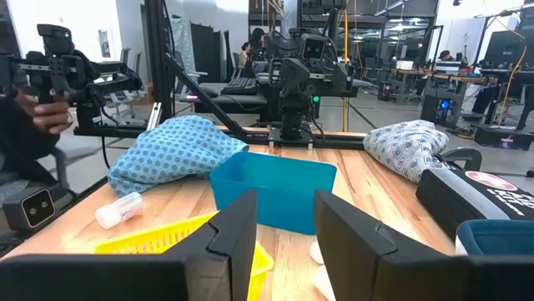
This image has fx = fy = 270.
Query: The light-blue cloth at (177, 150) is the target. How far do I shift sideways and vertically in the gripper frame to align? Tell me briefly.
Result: The gripper should go 6.8 inches left and 4.6 inches down.
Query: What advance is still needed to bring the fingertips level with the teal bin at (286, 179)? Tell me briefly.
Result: 13.7 inches or so.
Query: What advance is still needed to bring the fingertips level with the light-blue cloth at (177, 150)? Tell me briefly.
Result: 14.5 inches or so.
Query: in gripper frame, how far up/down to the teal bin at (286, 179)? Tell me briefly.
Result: Move 6.5 inches down.
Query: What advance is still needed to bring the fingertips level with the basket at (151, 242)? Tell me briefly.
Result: 5.8 inches or so.
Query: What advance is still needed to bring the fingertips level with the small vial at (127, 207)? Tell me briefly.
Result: 9.9 inches or so.
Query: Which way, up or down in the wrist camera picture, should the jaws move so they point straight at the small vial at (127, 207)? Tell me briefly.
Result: Head down to aim at the small vial at (127, 207).
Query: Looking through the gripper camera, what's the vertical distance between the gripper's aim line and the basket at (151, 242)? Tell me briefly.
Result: 5.6 inches down relative to the gripper axis.
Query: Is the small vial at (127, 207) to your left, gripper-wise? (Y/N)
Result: Y.
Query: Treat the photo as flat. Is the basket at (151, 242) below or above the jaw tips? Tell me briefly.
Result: The basket at (151, 242) appears below the jaw tips in the photo.
